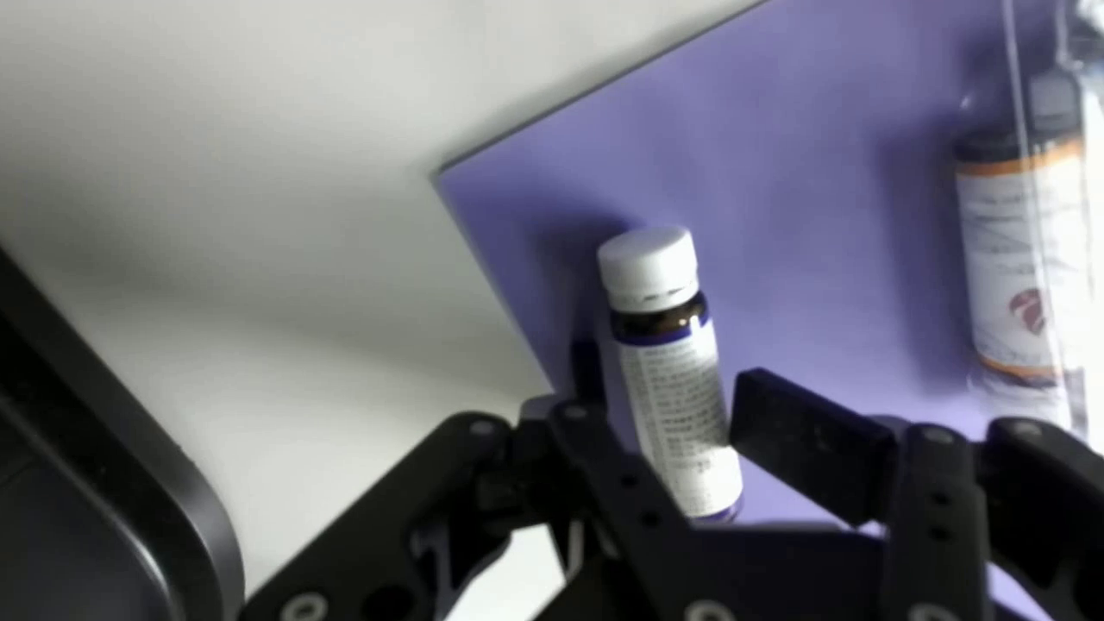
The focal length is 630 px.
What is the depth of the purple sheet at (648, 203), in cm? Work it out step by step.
Real size ≈ 13.1 cm
Edges: (443, 195), (956, 217)
Size in pixels = √((956 - 443)² + (217 - 195)²) = 513 px
Depth = focal length × real size / size in pixels = 630 × 13.1 / 513 = 16.1 cm
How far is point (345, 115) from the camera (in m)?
0.141
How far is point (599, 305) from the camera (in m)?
0.164
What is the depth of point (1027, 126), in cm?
15.1
